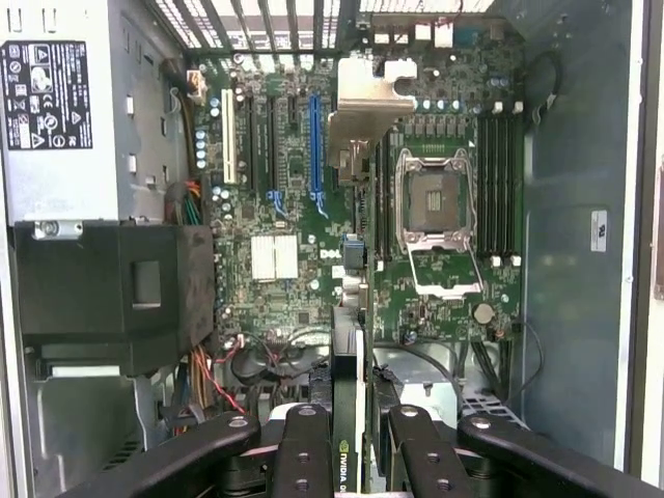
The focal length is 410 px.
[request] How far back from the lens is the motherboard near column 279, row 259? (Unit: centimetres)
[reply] roughly 39.7 centimetres
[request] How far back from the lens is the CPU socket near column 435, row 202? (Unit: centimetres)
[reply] roughly 40.3 centimetres
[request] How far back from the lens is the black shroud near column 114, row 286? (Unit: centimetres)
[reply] roughly 25.3 centimetres
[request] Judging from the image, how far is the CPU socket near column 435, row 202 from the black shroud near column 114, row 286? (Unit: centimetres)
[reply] roughly 29.0 centimetres
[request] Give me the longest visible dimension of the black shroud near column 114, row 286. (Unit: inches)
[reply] roughly 5.8 inches
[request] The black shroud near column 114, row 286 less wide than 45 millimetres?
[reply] no
